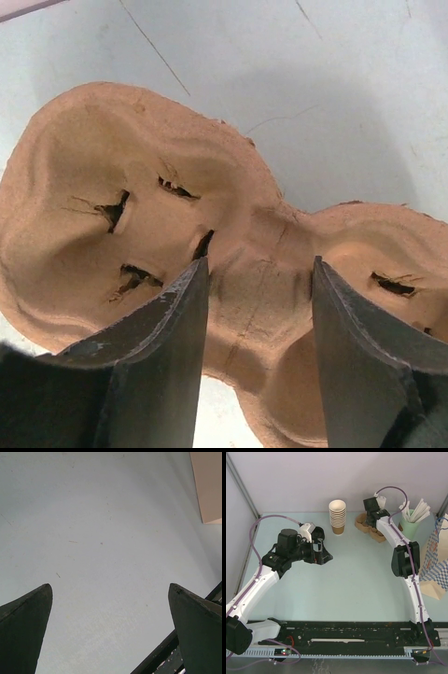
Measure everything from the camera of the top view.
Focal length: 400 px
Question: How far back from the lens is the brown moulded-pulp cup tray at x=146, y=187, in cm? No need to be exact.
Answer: 19

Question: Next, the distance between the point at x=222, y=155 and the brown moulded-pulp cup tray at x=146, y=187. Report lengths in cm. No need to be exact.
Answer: 5

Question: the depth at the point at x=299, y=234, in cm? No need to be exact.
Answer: 15

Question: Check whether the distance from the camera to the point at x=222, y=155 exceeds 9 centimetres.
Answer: yep

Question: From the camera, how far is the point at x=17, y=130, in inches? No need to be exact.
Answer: 9

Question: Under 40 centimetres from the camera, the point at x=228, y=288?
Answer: yep

